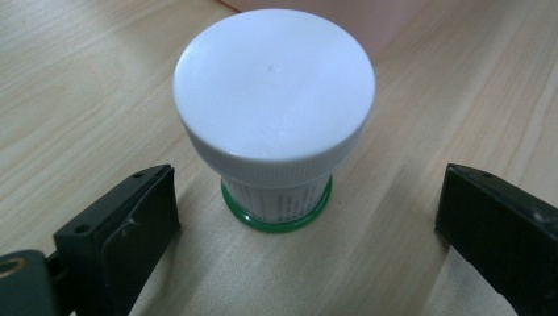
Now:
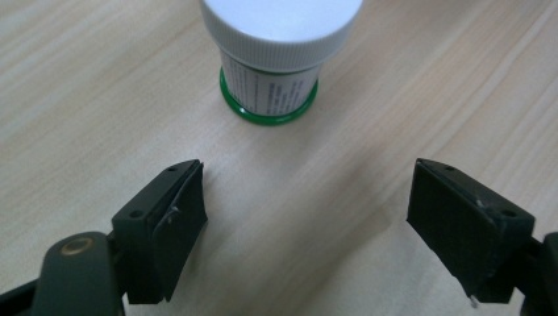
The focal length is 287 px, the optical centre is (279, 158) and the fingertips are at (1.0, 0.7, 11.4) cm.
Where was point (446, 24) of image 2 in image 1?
[456, 89]
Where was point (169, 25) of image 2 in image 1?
[166, 135]
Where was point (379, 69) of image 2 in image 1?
[397, 147]
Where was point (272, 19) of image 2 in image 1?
[271, 133]
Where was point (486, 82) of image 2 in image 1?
[522, 144]
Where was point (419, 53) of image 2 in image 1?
[436, 124]
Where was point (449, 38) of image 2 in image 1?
[464, 104]
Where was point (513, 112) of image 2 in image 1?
out of view
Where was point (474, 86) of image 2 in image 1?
[509, 150]
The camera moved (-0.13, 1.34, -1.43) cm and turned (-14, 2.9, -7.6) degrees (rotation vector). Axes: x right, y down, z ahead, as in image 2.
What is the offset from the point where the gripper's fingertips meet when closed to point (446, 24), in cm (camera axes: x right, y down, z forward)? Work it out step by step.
In image 1: (456, 89)
Lens distortion: small
Without the rotation = (456, 89) rotated by (14, -2.9, 7.6) degrees = (463, 38)
Shift in x = 463 − 446 = 17 px
Pixels from centre = 463 − 279 = 184 px
Depth = (focal length × move right − pixels from centre × move ahead) / shift = (287 × (-0.13) − 184 × (-1.43)) / 17 = (-37.31 − (-263.12)) / 17 = 225.81 / 17 = 13.3 cm
Right of the camera ≈ 7.9 cm
Down from the camera ≈ -6.3 cm
From the fingertips = (right, down, depth) − fingertips = (7.9, -6.3, 13.3) − (1.0, 0.7, 11.4) = (6.9, -7.0, 1.9) cm
Would closing now pinch that exact spot? no
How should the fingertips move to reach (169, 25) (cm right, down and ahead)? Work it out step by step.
In image 1: (166, 135)
Lens distortion: small
Without the rotation = (166, 135) rotated by (14, -2.9, 7.6) degrees = (151, 43)
Shift in x = 151 − 169 = -18 px
Pixels from centre = 151 − 279 = -128 px
Depth = (focal length × move right − pixels from centre × move ahead) / shift = (287 × (-0.13) − (-128) × (-1.43)) / (-18) = (-37.31 − 183.04) / (-18) = -220.35 / (-18) = 12.2 cm
Right of the camera = (x − centre x) × depth / focal length = (169 − 279) × 12.2 / 287 = -4.7 cm
Down from the camera = (y − centre y) × depth / focal length = (25 − 158) × 12.2 / 287 = -5.7 cm
From the fingertips = (right, down, depth) − fingertips = (-4.7, -5.7, 12.2) − (1.0, 0.7, 11.4) = (-5.7, -6.4, 0.8) cm
Would closing now pinch that exact spot? no
